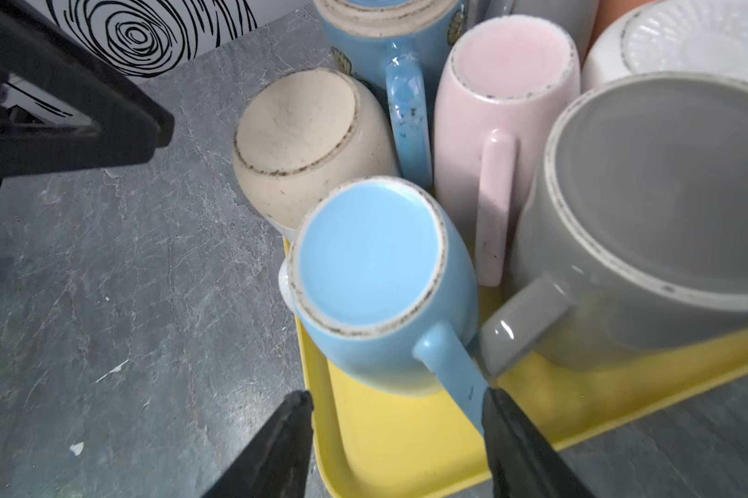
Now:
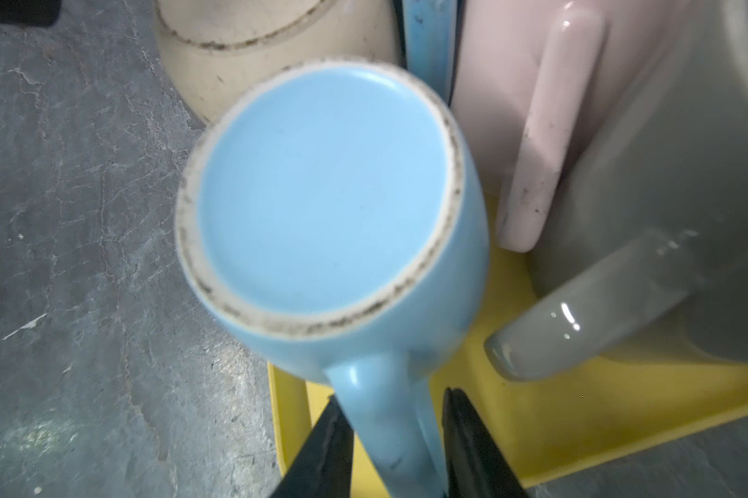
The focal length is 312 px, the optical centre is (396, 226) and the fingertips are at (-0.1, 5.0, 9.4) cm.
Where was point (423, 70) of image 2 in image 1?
[410, 163]
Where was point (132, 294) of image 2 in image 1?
[195, 339]
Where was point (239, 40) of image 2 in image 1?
[294, 167]
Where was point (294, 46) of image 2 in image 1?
[329, 168]
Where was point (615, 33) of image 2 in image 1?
[523, 144]
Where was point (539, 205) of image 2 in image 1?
[496, 252]
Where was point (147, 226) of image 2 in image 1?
[205, 284]
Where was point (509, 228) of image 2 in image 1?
[480, 269]
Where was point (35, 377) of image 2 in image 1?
[122, 411]
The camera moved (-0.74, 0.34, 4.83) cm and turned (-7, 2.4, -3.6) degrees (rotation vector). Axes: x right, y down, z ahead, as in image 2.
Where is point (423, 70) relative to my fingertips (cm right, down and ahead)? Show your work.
Match in image 1: (410, 163)
Lens distortion: small
With the camera's turn undone = (410, 163) rotated by (7, -2.4, 3.6) degrees = (402, 123)
Parallax in y = 123 - 70 = 53 px
Pixels from centre = 123 - 226 = -103 px
Depth = (focal length * move down - pixels from centre * move ahead) / parallax = (312 * 0.34 - (-103) * 4.83) / 53 = (106.08 - (-497.49)) / 53 = 603.57 / 53 = 11.4 cm
Right of the camera: about 1.0 cm
Down from the camera: about -5.4 cm
From the fingertips = (right, down, depth) - fingertips = (1.0, -5.4, 11.4) - (-0.1, 5.0, 9.4) = (1.1, -10.4, 2.0) cm
Would the fingertips close on that exact spot? no
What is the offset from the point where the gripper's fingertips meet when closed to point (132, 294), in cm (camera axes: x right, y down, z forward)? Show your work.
Match in image 1: (195, 339)
Lens distortion: small
With the camera's turn undone = (195, 339) rotated by (7, -2.4, 3.6) degrees = (178, 287)
Parallax in x = 178 - 132 = 46 px
Pixels from centre = 178 - 396 = -218 px
Depth = (focal length * move right - pixels from centre * move ahead) / parallax = (312 * (-0.74) - (-218) * 4.83) / 46 = (-230.88 - (-1052.94)) / 46 = 822.06 / 46 = 17.9 cm
Right of the camera: about -15.2 cm
Down from the camera: about 3.6 cm
From the fingertips = (right, down, depth) - fingertips = (-15.2, 3.6, 17.9) - (-0.1, 5.0, 9.4) = (-15.1, -1.4, 8.5) cm
Would the fingertips close on that exact spot? no
